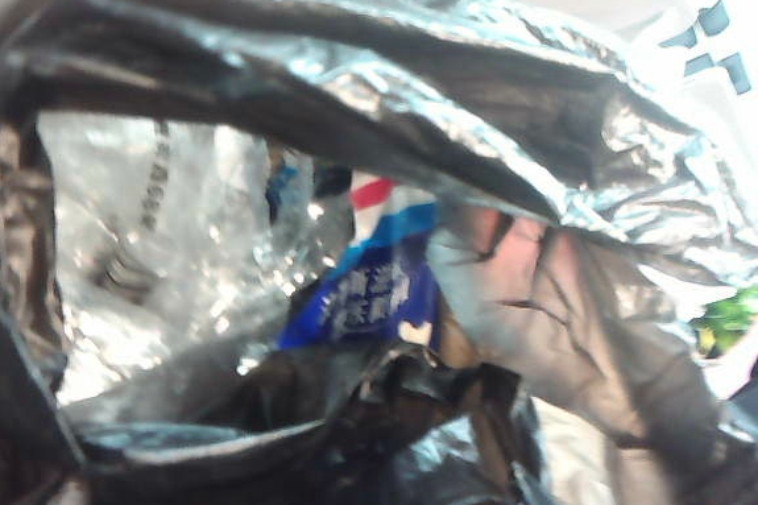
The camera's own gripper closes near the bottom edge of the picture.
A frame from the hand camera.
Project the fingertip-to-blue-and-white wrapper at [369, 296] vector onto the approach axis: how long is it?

4.3 in

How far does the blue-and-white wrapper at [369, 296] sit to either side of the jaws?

0.6 in to the right

